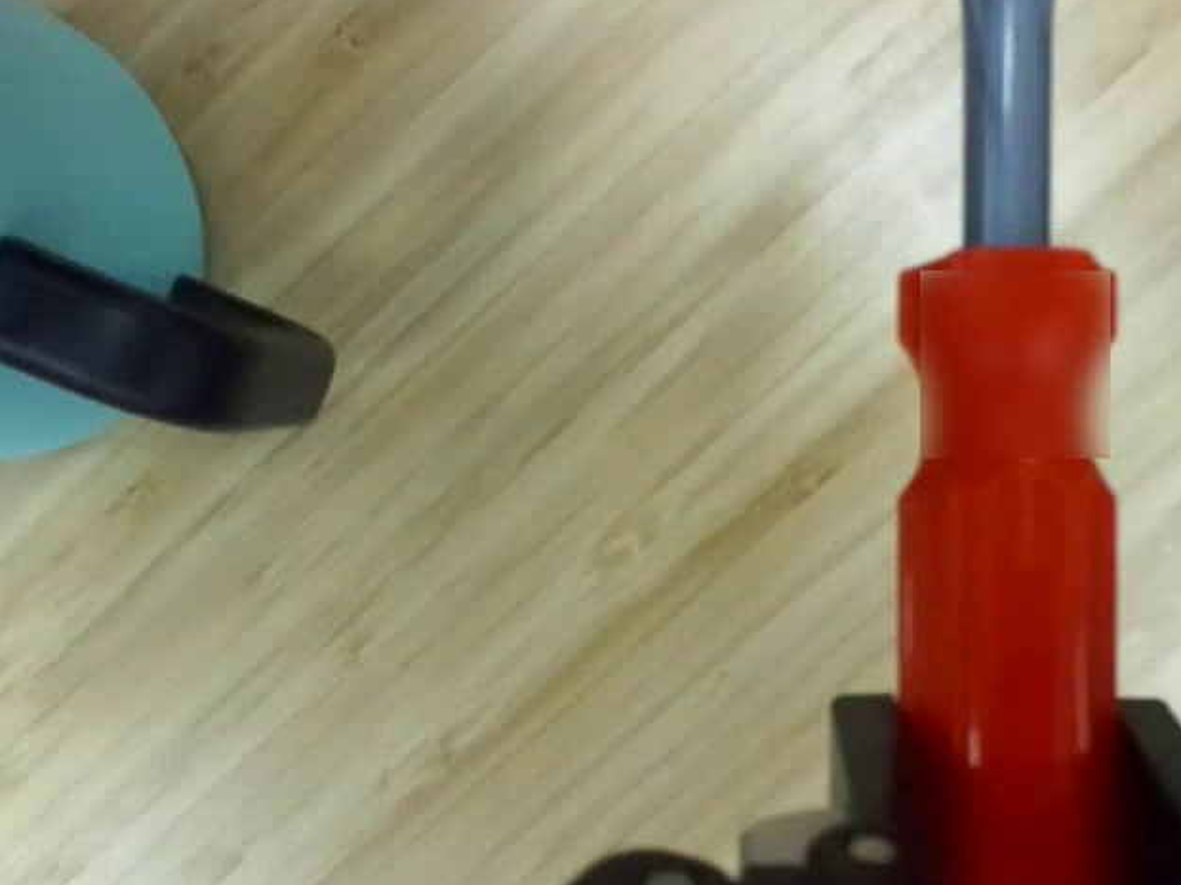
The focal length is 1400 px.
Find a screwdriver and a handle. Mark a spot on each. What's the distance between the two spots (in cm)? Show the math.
Screwdriver: at (1010, 752), depth ≈ 15.1 cm
Handle: at (197, 362), depth ≈ 20.9 cm
Offset across the image ≈ 12.3 cm
Depth offset = 20.9 - 15.1 = 5.8 cm
Distance = sqrt(offset across the image^2 + depth offset^2) = sqrt(12.3^2 + 5.8^2) = 13.6 cm
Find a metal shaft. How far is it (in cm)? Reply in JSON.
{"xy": [993, 181], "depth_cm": 16.1}
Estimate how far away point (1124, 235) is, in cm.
29.8
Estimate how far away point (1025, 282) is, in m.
0.15
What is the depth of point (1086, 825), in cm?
15.3
